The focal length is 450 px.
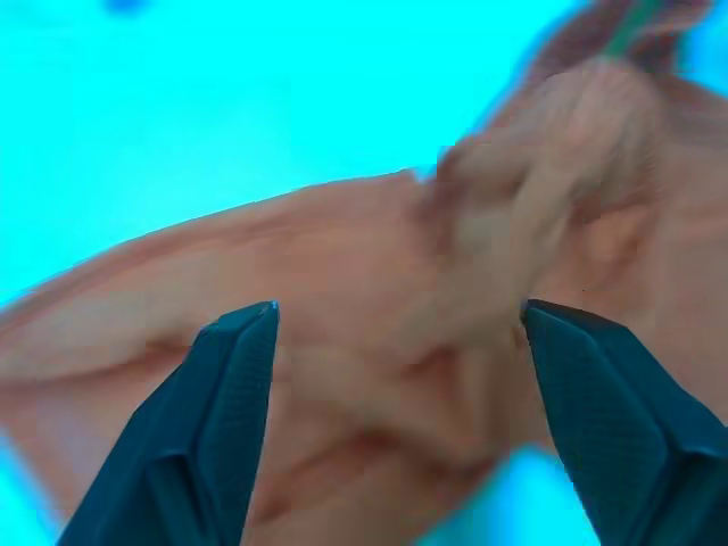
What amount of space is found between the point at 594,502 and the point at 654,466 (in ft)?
0.060

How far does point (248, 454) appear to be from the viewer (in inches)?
3.16

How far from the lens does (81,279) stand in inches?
5.58

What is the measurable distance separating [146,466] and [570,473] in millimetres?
73

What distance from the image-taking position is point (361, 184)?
0.530ft

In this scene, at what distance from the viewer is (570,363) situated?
0.081 metres

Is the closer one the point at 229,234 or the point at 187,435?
the point at 187,435

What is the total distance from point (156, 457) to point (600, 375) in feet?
0.220

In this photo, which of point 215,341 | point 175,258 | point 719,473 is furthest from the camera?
point 175,258

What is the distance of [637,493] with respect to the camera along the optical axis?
65 millimetres

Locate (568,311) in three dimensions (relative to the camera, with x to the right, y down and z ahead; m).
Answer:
(0.041, 0.007, 0.089)

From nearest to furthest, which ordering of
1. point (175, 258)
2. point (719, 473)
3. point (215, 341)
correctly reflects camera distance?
point (719, 473)
point (215, 341)
point (175, 258)

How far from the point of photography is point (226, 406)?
0.228 ft

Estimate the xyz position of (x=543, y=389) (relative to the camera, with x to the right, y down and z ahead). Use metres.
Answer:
(0.038, 0.024, 0.094)

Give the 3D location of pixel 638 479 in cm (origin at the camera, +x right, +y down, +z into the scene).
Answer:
(4.0, 3.0, 6.4)

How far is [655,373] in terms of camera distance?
6.8 centimetres

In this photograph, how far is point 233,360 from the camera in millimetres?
73

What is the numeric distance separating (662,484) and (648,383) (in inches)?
0.54

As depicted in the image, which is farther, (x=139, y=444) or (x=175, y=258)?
(x=175, y=258)

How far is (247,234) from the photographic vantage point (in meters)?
0.151

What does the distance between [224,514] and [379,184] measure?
118 mm

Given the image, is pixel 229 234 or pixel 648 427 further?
pixel 229 234

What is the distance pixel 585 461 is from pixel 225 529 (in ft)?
0.200
